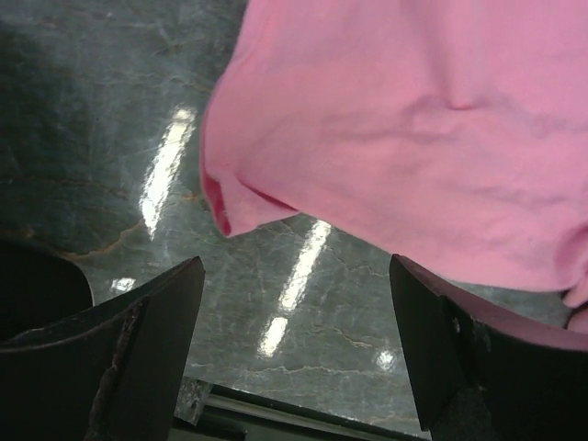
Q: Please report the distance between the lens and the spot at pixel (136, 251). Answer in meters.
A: 0.227 meters
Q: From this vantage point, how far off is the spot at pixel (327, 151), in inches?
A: 9.1 inches
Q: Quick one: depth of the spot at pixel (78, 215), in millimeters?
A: 216 millimeters
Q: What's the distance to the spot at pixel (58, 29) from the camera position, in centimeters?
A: 19.3 centimeters
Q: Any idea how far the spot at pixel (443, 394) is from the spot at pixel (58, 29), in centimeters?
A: 24.7 centimeters
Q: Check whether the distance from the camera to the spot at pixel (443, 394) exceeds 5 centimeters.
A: Yes
